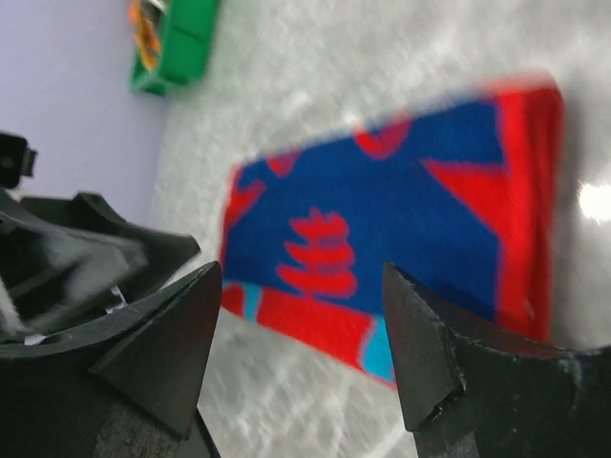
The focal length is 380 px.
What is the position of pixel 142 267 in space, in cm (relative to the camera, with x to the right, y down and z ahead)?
(-10.5, 2.5, 23.2)

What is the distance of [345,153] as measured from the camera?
0.697ft

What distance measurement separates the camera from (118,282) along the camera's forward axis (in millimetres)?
224

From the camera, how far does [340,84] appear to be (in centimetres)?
25.3

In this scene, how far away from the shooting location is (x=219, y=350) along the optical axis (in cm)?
35.2

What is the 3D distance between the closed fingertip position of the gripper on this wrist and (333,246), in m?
0.065

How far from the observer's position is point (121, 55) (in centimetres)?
65.5

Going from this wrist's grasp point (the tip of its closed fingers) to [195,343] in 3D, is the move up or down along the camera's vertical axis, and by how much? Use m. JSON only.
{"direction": "down", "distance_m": 0.018}

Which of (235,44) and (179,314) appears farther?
(235,44)

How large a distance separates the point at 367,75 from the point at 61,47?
2.028 ft

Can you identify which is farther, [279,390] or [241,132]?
[241,132]

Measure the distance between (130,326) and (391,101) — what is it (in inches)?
7.01

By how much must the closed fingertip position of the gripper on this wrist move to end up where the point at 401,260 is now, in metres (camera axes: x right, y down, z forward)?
(0.045, -0.003, 0.021)

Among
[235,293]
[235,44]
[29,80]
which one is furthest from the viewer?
[29,80]

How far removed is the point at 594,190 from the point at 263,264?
7.89 inches

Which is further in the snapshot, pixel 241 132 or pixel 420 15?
pixel 241 132

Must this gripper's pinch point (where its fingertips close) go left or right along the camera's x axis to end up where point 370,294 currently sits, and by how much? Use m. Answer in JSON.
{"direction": "right", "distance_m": 0.034}

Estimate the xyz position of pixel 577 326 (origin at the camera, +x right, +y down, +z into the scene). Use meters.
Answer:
(0.088, 0.033, 0.124)

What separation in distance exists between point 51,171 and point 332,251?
633 millimetres

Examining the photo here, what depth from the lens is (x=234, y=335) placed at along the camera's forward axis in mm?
331

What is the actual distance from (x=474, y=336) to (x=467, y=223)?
0.075m

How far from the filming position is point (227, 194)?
0.389 m

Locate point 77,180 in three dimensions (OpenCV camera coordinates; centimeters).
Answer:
(-41.5, -8.2, 65.7)

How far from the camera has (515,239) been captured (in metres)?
0.125

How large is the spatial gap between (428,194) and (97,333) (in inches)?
5.21

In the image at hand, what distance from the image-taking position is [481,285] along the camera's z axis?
0.439 ft

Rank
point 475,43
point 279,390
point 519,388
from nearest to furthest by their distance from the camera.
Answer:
point 519,388 < point 475,43 < point 279,390
